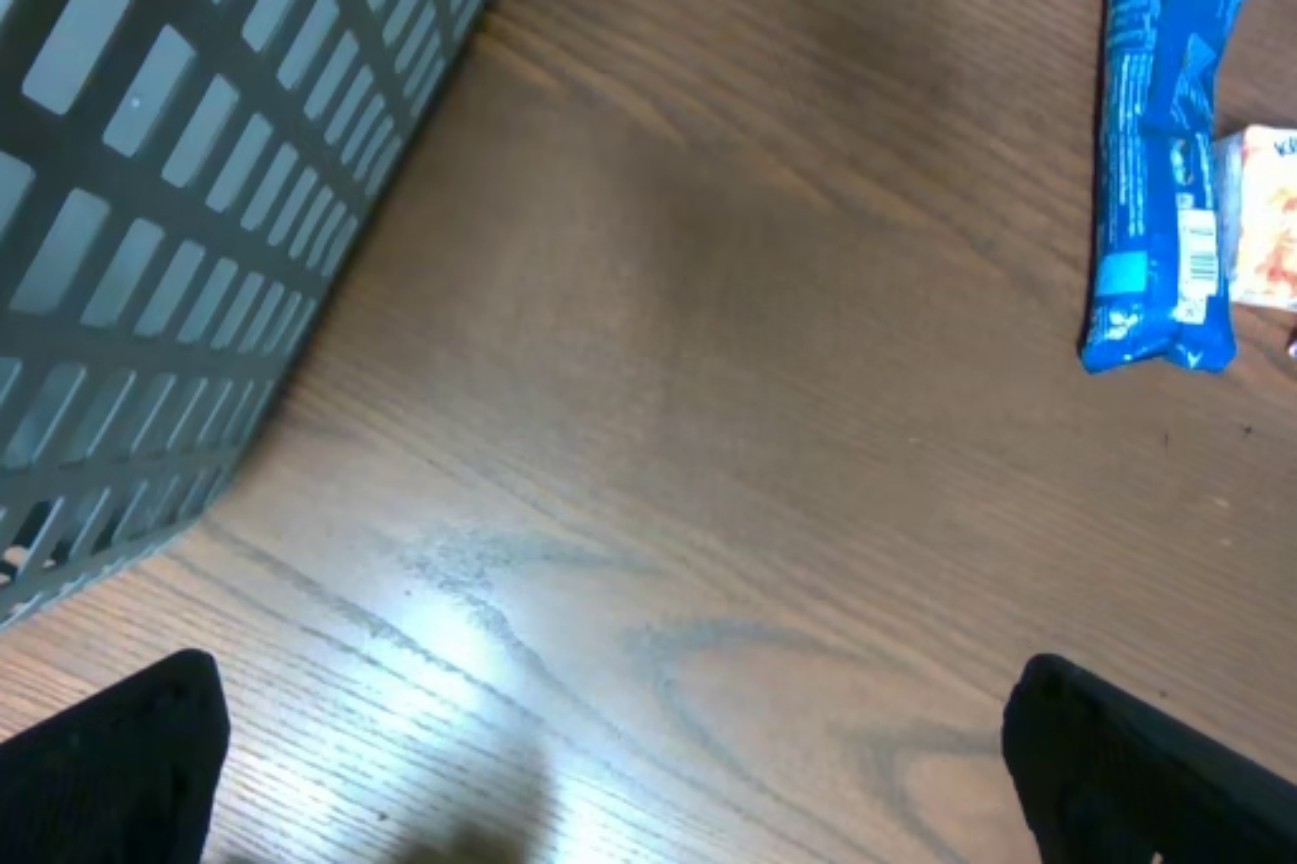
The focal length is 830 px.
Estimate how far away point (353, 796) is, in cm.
35.5
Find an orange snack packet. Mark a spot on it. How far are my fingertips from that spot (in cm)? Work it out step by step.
Where the fingertips would meet: at (602, 701), depth ~ 9.5 cm
Orange snack packet: at (1290, 171), depth ~ 35.2 cm
Forward = object depth - fingertip depth = 35.2 - 9.5 = 25.7 cm
Right of the fingertips ~ 29.5 cm
Down from the fingertips ~ -13.7 cm
Total distance = sqrt(forward**2 + right**2 + down**2) = sqrt(25.7**2 + 29.5**2 + (-13.7)**2) = 41.5 cm
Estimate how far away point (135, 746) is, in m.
0.08
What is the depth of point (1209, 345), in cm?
34.4
